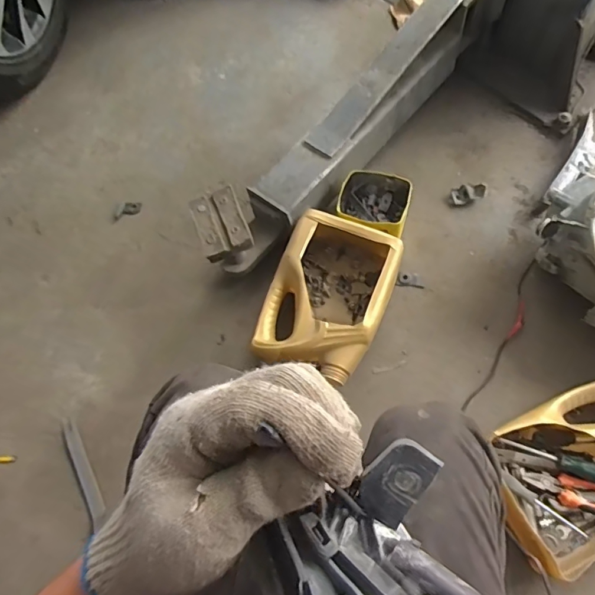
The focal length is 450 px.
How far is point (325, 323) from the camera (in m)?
0.78
